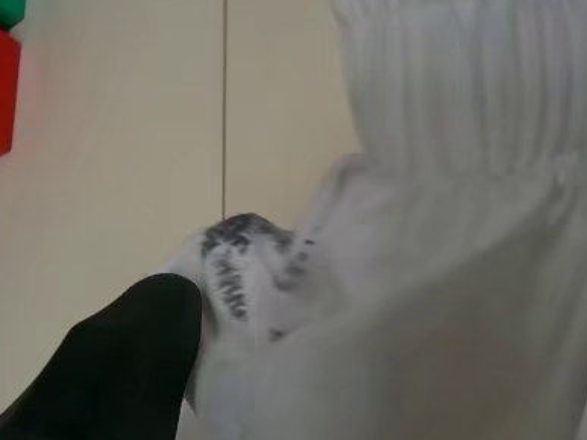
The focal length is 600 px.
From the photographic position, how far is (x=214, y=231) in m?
0.102

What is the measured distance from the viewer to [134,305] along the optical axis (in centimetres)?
8.7

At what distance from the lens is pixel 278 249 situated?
9.6 centimetres

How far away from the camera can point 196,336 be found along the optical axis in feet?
0.304

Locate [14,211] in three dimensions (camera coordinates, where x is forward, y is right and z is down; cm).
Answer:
(43.2, -19.2, -0.5)

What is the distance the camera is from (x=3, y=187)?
0.449 metres

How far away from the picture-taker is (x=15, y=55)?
0.495 meters

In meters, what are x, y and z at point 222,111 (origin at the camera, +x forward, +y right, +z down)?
(0.343, -0.039, -0.060)

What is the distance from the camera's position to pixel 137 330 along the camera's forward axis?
8.1cm

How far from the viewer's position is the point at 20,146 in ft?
1.494

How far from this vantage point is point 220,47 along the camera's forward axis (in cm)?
36.2

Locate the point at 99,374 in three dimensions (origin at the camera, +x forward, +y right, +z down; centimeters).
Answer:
(7.1, -2.2, 1.8)
